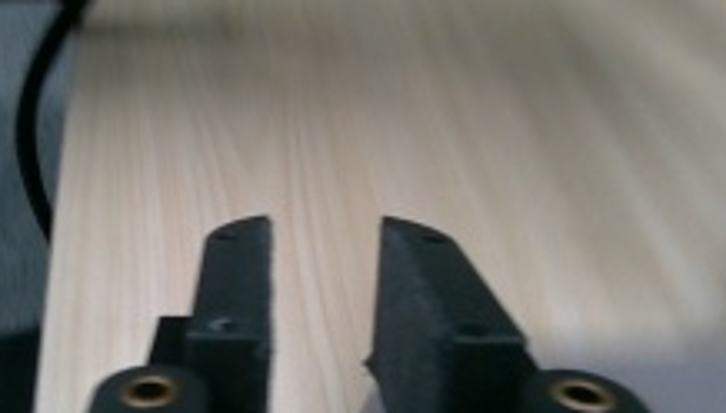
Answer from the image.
Prompt: how far away is the surface at (324, 314) from the camera in this shot
Response: roughly 208 mm

Prompt: Answer this for the image: the surface at (387, 84) closer to the camera than the surface at (637, 321)?
Response: no

Prompt: I'd like to know which is nearer the camera: the surface at (51, 128) or the surface at (161, 394).
Response: the surface at (161, 394)

Prompt: depth of the surface at (54, 291)
Response: roughly 210 mm

